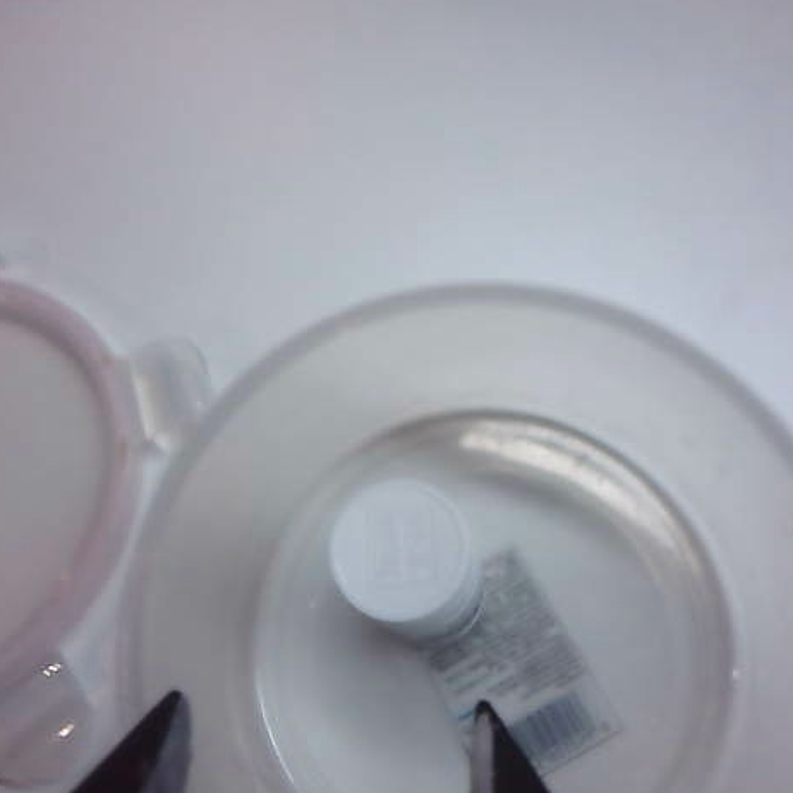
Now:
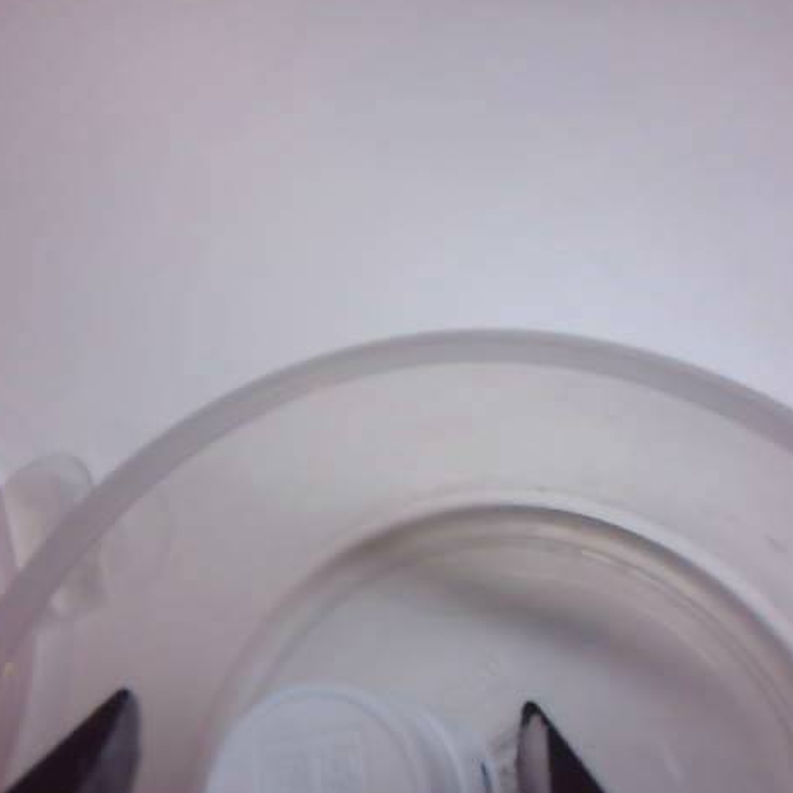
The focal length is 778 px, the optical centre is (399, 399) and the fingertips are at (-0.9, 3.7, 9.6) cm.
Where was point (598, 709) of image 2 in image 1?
[555, 549]
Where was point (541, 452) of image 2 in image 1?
[532, 376]
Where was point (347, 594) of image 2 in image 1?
[384, 461]
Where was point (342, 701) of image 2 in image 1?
[422, 490]
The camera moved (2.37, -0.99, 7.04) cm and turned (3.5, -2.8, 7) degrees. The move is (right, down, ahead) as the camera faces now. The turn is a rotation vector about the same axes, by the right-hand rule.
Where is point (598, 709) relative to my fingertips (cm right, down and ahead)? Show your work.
In image 1: (555, 549)
Lens distortion: small
Corrected for the turn = (555, 549) rotated by (-3.5, 2.8, -7) degrees = (618, 578)
Disparity in y = 578 - 709 = -131 px
Pixels from centre = 578 - 399 = 179 px
Depth = (focal length * move down - pixels from centre * move ahead) / disparity = (778 * (-0.99) - 179 * 7.04) / (-131) = (-770.22 - 1260.16) / (-131) = -2030.38 / (-131) = 15.5 cm
Right of the camera = (x - centre x) * depth / focal length = (598 - 399) * 15.5 / 778 = 4.0 cm
Down from the camera = (y - centre y) * depth / focal length = (709 - 399) * 15.5 / 778 = 6.2 cm
From the fingertips = (right, down, depth) - fingertips = (4.0, 6.2, 15.5) - (-0.9, 3.7, 9.6) = (4.9, 2.5, 5.9) cm
Between the fingers? no
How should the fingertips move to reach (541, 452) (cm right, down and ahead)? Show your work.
In image 1: (532, 376)
Lens distortion: small
Corrected for the turn = (532, 376) rotated by (-3.5, 2.8, -7) degrees = (570, 405)
Disparity in y = 405 - 452 = -47 px
Pixels from centre = 405 - 399 = 6 px
Depth = (focal length * move down - pixels from centre * move ahead) / disparity = (778 * (-0.99) - 6 * 7.04) / (-47) = (-770.22 - 42.24) / (-47) = -812.46 / (-47) = 17.3 cm
Right of the camera = (x - centre x) * depth / focal length = (541 - 399) * 17.3 / 778 = 3.2 cm
Down from the camera = (y - centre y) * depth / focal length = (452 - 399) * 17.3 / 778 = 1.2 cm
From the fingertips = (right, down, depth) - fingertips = (3.2, 1.2, 17.3) - (-0.9, 3.7, 9.6) = (4.1, -2.5, 7.7) cm
Between the fingers? no
